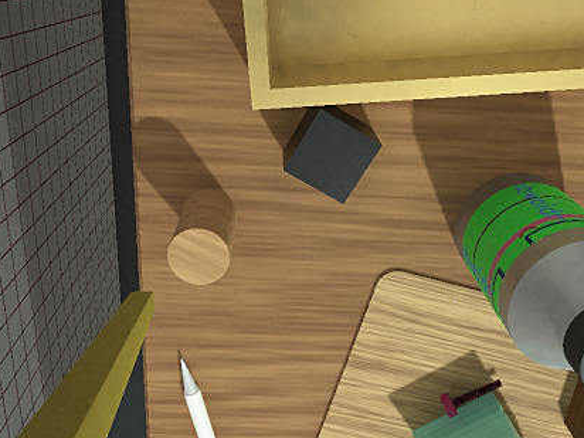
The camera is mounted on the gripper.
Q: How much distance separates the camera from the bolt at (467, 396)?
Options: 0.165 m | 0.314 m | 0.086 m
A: 0.314 m
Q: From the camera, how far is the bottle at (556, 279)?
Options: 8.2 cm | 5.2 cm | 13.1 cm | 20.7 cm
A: 20.7 cm
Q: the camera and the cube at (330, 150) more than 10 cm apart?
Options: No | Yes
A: Yes
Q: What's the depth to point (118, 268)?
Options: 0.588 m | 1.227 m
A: 1.227 m
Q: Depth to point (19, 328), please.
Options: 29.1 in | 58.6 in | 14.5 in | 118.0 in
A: 29.1 in
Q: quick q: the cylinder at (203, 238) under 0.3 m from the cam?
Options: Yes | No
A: Yes
